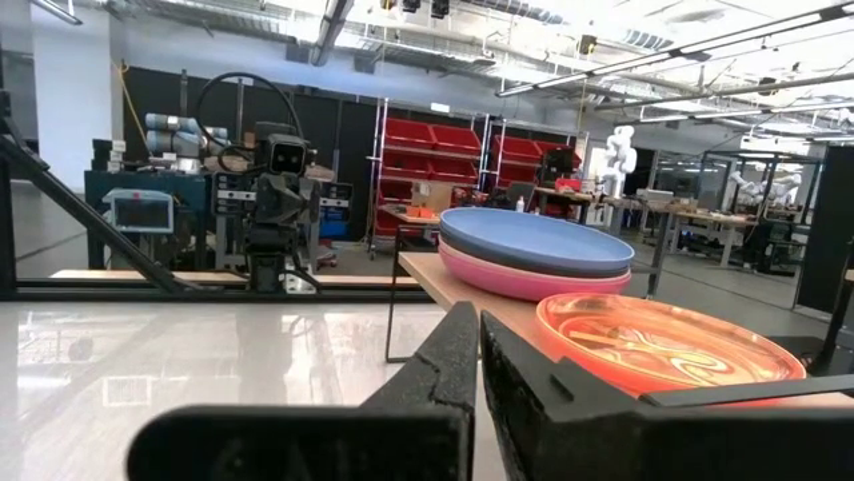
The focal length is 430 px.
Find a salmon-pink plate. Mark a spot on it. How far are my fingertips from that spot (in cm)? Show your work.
Where the fingertips would meet: at (471, 317), depth ≈ 10.9 cm
Salmon-pink plate: at (514, 282), depth ≈ 36.6 cm
Ahead = object depth − fingertip depth = 36.6 − 10.9 = 25.7 cm
Right of the fingertips ≈ 6.2 cm
Down from the fingertips ≈ 1.5 cm
Straight-line distance = √(ahead² + right² + down²) = √(25.7² + 6.2² + 1.5²) = 26.5 cm
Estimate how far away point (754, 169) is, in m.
5.400
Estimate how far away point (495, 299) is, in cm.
37.6
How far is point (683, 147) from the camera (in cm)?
549.6
